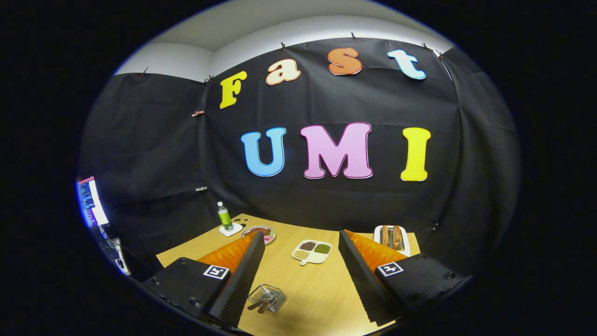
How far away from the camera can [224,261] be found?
0.080 meters

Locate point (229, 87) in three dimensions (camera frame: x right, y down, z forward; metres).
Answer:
(-0.529, -0.729, 0.850)

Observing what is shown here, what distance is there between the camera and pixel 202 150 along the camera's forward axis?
3.523ft

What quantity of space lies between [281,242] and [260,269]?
0.755 feet

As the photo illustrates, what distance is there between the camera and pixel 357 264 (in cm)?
8.4

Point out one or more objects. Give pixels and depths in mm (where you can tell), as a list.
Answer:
- wire cutlery holder (267, 297)
- green bottle (224, 216): 798 mm
- white toaster (391, 237): 404 mm
- lit screen (92, 203)
- wooden table (322, 299)
- round plate (265, 232)

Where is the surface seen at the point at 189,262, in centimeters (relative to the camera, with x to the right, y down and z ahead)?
(-7.2, 6.4, 6.0)

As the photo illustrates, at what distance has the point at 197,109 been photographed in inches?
38.38

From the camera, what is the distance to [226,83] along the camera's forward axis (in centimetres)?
85.4

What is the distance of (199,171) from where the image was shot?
1.086 meters

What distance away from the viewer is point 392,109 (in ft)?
1.814

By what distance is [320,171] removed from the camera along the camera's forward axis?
0.769 meters

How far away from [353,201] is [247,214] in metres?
0.807

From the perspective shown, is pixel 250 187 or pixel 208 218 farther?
pixel 208 218

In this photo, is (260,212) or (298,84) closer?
(298,84)

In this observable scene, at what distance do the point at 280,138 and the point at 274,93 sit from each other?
12.26 inches

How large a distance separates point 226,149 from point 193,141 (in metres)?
0.375
